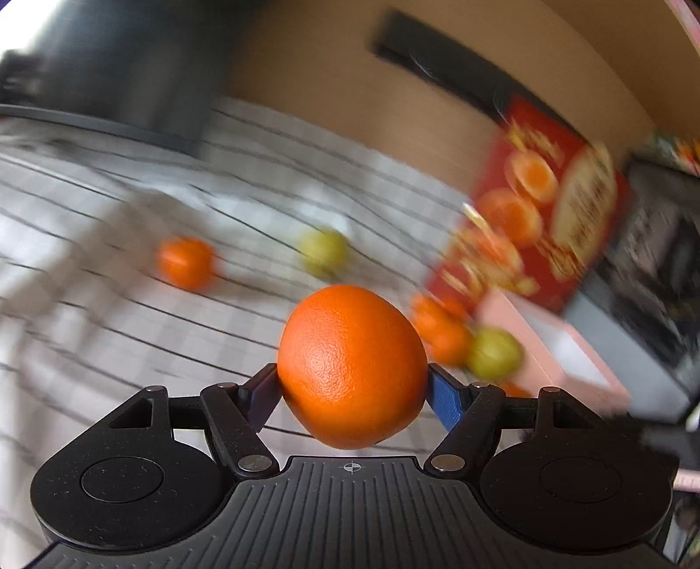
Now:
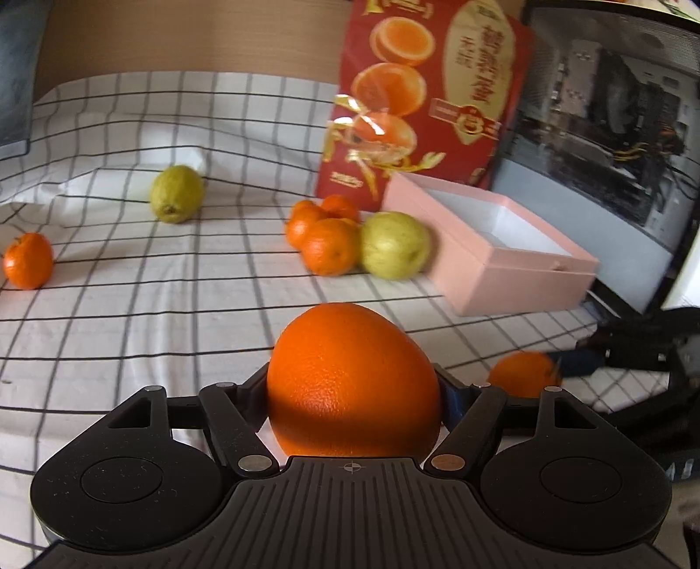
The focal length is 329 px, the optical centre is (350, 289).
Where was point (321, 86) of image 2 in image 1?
[454, 193]
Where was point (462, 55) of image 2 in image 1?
[574, 200]
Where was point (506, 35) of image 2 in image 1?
[611, 190]
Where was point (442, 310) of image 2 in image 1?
hidden
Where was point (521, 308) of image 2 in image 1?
hidden
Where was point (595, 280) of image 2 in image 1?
[626, 413]
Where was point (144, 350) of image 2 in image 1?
hidden
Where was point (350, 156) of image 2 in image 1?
[463, 263]
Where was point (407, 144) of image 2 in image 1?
[512, 267]
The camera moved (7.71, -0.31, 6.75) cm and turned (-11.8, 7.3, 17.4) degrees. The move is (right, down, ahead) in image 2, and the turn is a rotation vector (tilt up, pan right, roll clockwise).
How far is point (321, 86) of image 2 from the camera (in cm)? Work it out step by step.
In image 1: (454, 193)
Lens distortion: too large to triangulate
Estimated depth ~ 39.6 cm
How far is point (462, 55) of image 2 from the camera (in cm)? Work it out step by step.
In image 1: (574, 200)
Lens distortion: too large to triangulate
Estimated depth ~ 32.6 cm
